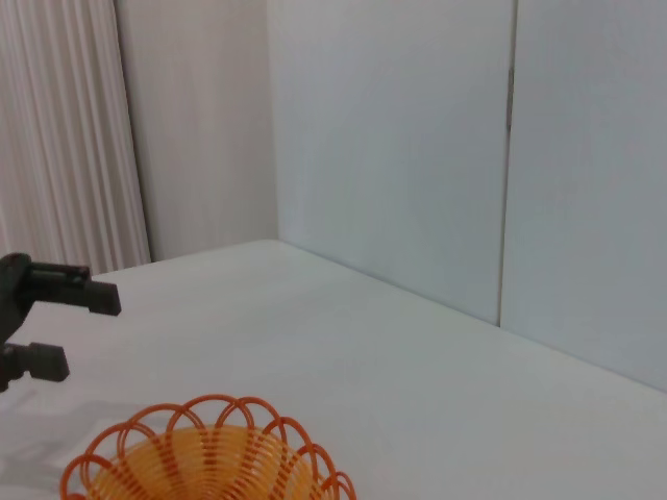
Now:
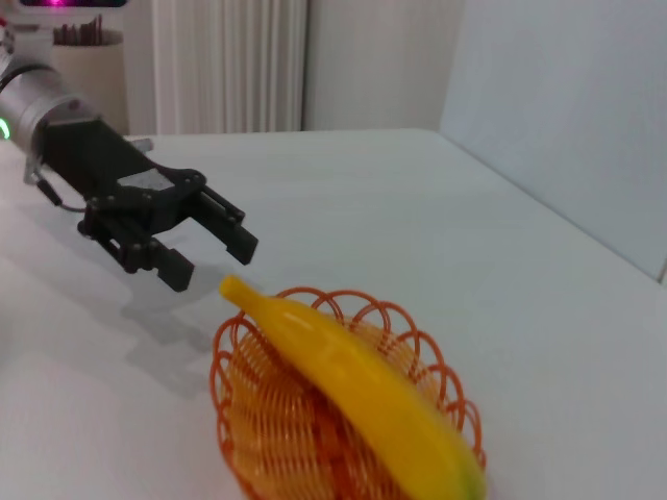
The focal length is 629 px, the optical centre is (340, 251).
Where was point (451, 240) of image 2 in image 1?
[305, 331]
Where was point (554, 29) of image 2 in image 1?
[355, 127]
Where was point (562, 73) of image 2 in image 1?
[371, 163]
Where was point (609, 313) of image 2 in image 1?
[459, 364]
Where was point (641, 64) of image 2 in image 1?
[431, 142]
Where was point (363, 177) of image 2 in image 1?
[209, 291]
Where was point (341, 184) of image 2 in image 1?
[188, 302]
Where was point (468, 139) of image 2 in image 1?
[306, 238]
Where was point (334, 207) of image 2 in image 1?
[182, 325]
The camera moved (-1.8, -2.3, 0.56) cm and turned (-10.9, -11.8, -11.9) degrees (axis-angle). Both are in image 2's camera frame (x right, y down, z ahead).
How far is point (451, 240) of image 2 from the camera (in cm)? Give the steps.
Same point in image 1: (305, 331)
Lens distortion: small
Corrected for the turn = (305, 331) rotated by (10.9, 11.8, 11.9) degrees = (431, 216)
Shift in y = 216 - 240 = -24 px
Pixels from centre = 216 - 251 = -35 px
Depth = (focal length * move down - pixels from centre * move ahead) / shift = (629 * (-2.3) - (-35) * 0.56) / (-24) = (-1446.7 - (-19.6)) / (-24) = -1427.1 / (-24) = 59.5 cm
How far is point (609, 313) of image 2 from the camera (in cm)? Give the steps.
Same point in image 1: (459, 364)
Lens distortion: small
Corrected for the turn = (459, 364) rotated by (10.9, 11.8, 11.9) degrees = (581, 283)
Shift in y = 283 - 313 = -30 px
Pixels from centre = 283 - 251 = 32 px
Depth = (focal length * move down - pixels from centre * move ahead) / shift = (629 * (-2.3) - 32 * 0.56) / (-30) = (-1446.7 - 17.92) / (-30) = -1464.62 / (-30) = 48.8 cm
